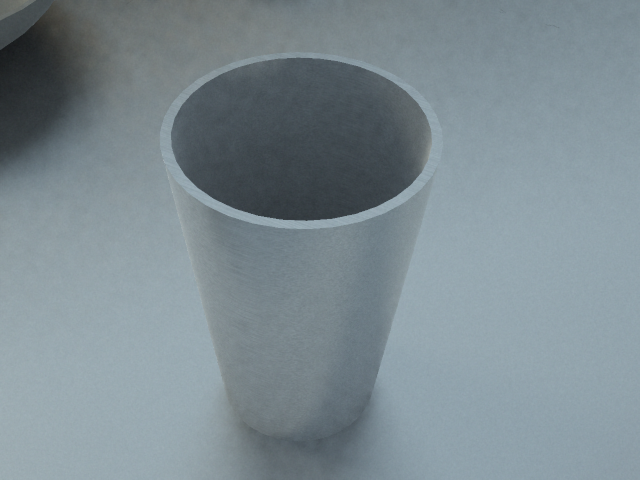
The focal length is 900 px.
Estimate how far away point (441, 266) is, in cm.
37.0
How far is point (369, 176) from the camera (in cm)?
29.2
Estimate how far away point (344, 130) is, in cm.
28.8
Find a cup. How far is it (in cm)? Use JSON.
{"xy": [298, 277], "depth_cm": 23.7}
